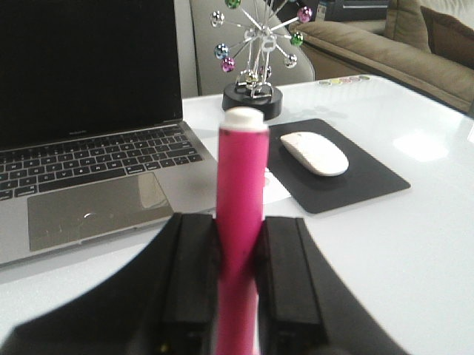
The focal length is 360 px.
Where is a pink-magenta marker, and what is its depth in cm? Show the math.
Position in the image: (244, 131)
Edges: (218, 230), (259, 232)
Size in the image = √((259 - 218)² + (232 - 230)²) = 41 px
Actual size ≈ 1.2 cm
Distance from the camera = focal length · actual size / size in the image = 360 · 1.2 / 41 = 10.5 cm
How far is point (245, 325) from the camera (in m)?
0.116
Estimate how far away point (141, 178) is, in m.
0.438
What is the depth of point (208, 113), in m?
0.619
